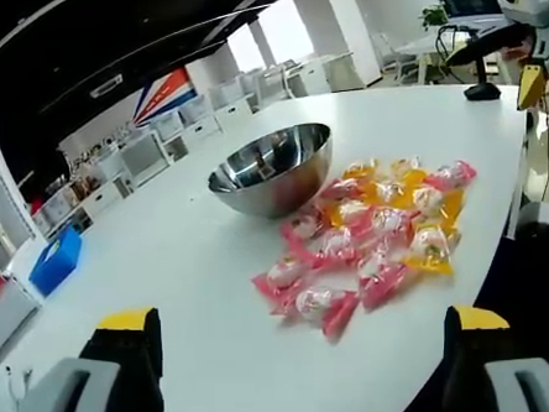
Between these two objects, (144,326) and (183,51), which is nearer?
(144,326)

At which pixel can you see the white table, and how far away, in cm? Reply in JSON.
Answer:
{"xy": [195, 293], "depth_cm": 33.1}

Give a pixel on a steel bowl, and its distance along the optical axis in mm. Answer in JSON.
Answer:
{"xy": [270, 167], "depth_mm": 431}

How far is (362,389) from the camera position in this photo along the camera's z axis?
0.500 ft

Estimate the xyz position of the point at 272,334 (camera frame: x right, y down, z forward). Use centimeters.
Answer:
(-0.4, 12.5, 23.2)

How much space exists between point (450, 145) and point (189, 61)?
7330 mm

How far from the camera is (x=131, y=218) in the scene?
0.747 meters

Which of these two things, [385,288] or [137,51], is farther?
[137,51]

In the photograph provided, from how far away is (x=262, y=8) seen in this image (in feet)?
15.581

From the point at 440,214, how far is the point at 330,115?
55.9cm

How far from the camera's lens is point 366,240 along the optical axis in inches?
10.51

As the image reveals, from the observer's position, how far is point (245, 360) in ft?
0.714

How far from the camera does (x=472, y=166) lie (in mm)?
283

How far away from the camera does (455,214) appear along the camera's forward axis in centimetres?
23.6

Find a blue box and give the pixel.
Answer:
(57, 260)

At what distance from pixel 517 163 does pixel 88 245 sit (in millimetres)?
1138

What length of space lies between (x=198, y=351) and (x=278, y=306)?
4.24 inches

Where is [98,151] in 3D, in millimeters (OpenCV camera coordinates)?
(-1620, -448, 1937)

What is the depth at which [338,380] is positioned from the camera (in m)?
0.168

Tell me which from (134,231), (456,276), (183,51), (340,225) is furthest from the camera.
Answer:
(183,51)
